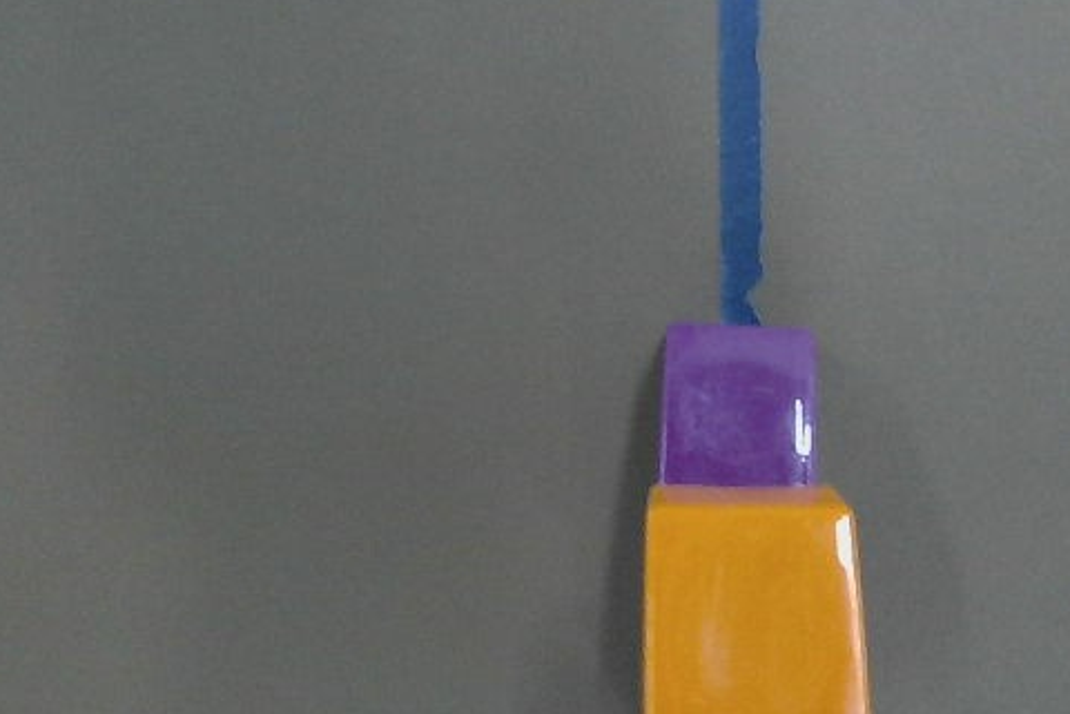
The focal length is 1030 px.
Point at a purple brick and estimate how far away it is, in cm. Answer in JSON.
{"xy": [738, 407], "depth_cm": 19.9}
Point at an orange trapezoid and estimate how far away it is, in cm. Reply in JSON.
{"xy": [756, 650], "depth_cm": 14.7}
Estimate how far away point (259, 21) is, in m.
0.238
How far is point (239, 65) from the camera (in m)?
0.238
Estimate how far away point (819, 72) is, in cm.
23.7
